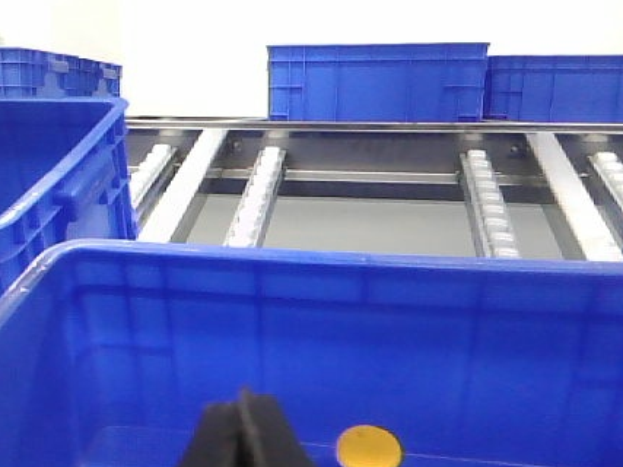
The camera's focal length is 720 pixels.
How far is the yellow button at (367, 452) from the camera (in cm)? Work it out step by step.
True span: about 3.7 cm
Opposite edges: (337, 452), (401, 452)
Span in pixels = 401 - 337 = 64 px
Depth = focal length * true span / span in pixels = 720 * 3.7 / 64 = 41.6 cm
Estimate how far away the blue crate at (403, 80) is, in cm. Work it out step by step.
True span: about 42.0 cm
Opposite edges: (270, 82), (483, 82)
Span in pixels = 483 - 270 = 213 px
Depth = focal length * true span / span in pixels = 720 * 42.0 / 213 = 142.0 cm
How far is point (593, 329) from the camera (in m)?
0.45
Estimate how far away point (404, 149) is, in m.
1.11
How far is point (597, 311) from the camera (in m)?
0.44
